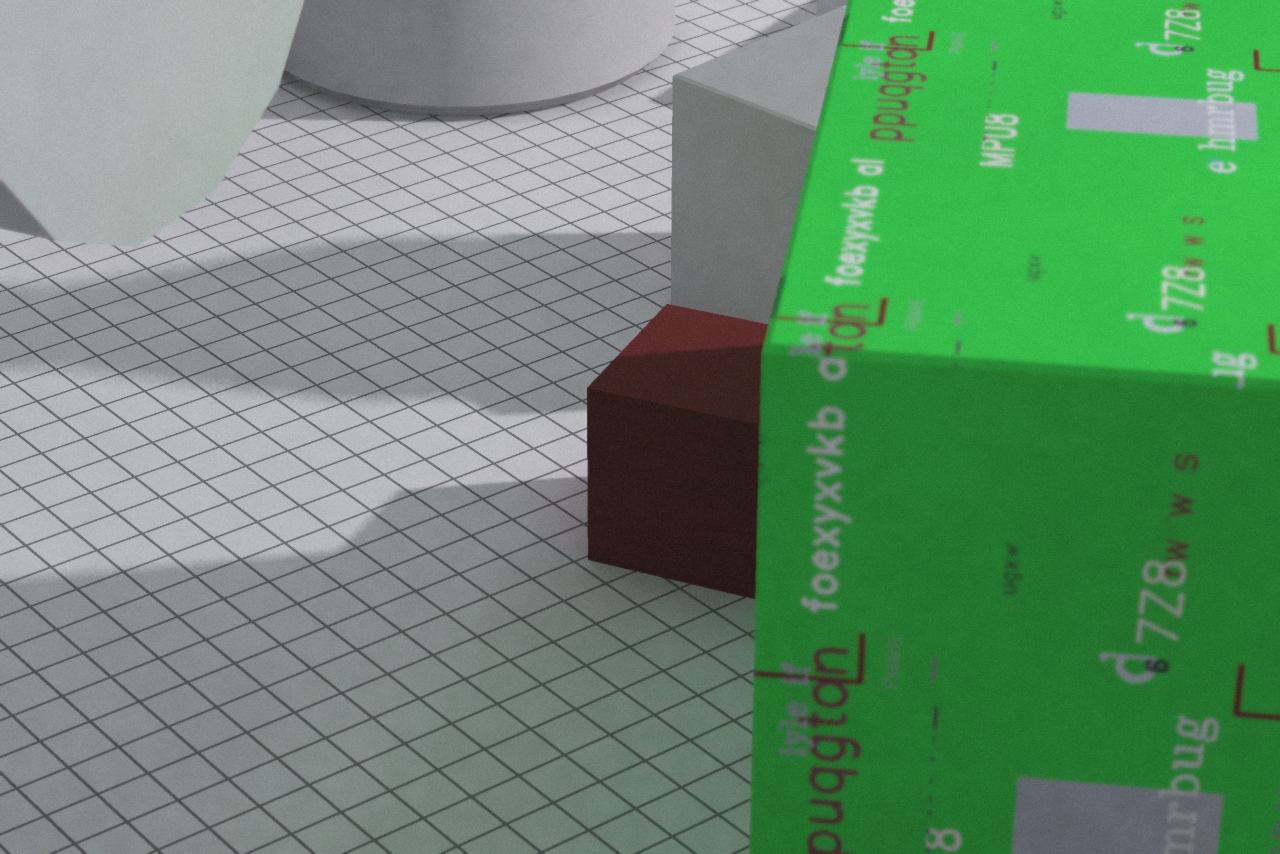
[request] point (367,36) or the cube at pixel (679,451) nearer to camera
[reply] cube at pixel (679,451)
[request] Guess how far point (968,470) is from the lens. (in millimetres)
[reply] 323
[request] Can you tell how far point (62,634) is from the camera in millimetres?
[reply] 551
